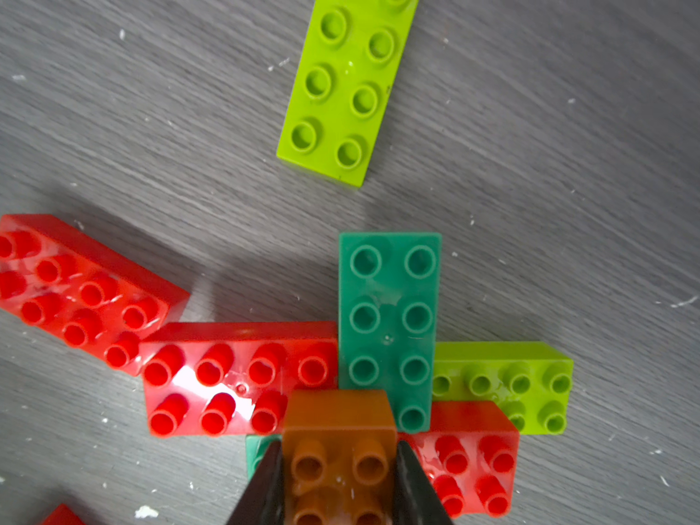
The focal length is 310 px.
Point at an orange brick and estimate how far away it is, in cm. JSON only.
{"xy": [338, 435], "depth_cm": 8.3}
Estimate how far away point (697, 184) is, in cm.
12.9
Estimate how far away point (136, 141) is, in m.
0.122
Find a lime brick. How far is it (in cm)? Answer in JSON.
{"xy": [356, 35], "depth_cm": 9.8}
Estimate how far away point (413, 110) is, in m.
0.122
